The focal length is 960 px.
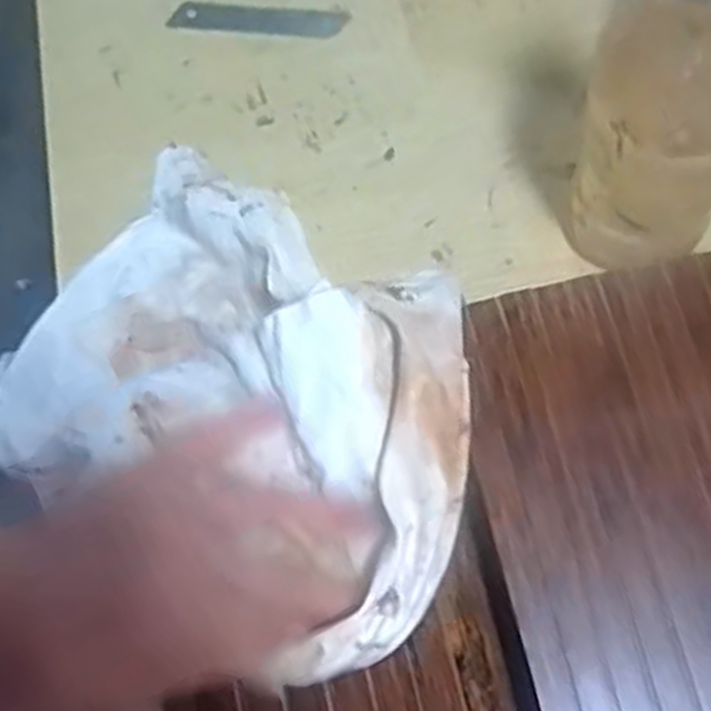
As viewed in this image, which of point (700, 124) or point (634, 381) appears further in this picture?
point (634, 381)

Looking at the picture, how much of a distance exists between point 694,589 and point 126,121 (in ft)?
1.283

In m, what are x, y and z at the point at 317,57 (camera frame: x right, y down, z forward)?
(-0.020, -0.166, 0.562)

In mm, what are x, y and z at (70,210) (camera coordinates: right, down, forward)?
(-155, -78, 556)

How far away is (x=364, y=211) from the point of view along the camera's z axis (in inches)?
20.64

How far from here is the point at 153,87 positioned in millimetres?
563

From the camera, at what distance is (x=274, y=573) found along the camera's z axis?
1.234 ft

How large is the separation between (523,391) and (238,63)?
0.889ft

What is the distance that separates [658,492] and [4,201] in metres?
1.596

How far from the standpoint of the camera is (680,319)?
0.421m

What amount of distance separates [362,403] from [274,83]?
0.244 metres

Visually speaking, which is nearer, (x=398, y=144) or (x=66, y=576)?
(x=66, y=576)

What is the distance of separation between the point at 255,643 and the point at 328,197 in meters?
0.255

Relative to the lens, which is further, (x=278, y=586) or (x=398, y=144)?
(x=398, y=144)

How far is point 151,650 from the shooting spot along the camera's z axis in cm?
36.1

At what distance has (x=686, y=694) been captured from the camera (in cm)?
36.5

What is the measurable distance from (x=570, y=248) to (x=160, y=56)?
25.7 centimetres

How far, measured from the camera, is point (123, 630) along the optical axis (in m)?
0.360

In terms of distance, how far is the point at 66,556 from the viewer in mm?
361

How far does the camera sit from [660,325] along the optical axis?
0.420 m

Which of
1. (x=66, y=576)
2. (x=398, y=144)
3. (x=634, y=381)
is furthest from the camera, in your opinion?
(x=398, y=144)

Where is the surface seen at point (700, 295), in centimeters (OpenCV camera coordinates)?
(15.5, -2.7, 42.4)

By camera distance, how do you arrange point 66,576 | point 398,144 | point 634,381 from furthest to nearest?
point 398,144, point 634,381, point 66,576
